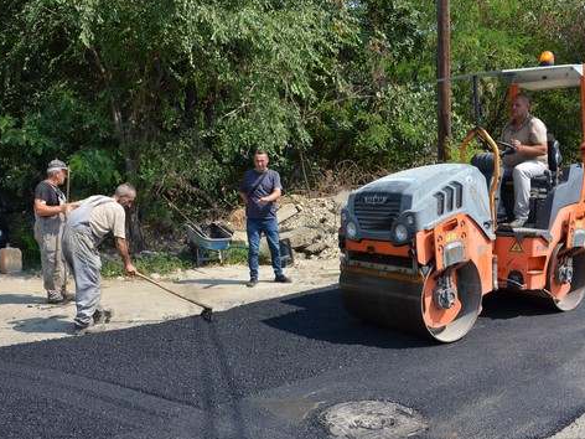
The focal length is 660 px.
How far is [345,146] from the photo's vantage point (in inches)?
609

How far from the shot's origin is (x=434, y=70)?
53.3ft

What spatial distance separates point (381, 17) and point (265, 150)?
23.6ft

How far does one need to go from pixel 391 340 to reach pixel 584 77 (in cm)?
323

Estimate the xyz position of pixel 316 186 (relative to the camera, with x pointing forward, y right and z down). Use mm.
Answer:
(14459, 530, -719)

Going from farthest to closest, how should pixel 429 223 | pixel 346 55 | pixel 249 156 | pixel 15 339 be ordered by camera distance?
pixel 346 55
pixel 249 156
pixel 15 339
pixel 429 223

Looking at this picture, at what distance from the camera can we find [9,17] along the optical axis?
10270 mm

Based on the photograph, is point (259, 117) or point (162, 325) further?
point (259, 117)

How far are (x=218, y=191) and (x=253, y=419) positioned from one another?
30.1ft

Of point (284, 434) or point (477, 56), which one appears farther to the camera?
point (477, 56)

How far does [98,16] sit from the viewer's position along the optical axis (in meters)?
8.70

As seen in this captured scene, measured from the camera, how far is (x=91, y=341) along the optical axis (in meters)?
6.13

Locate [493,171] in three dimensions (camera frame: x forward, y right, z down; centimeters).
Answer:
(633, 193, -46)

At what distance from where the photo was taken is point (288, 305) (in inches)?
288

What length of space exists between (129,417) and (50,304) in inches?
158

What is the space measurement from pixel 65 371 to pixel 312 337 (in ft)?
7.12

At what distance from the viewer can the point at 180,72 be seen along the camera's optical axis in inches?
420

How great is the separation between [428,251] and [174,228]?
23.5 ft

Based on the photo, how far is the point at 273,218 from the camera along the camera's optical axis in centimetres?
876

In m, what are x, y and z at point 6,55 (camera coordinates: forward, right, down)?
(10.04, -4.34, -2.49)

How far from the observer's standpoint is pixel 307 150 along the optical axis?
597 inches

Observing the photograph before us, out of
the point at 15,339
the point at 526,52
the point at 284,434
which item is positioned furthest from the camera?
the point at 526,52

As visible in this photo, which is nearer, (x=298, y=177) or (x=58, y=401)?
(x=58, y=401)
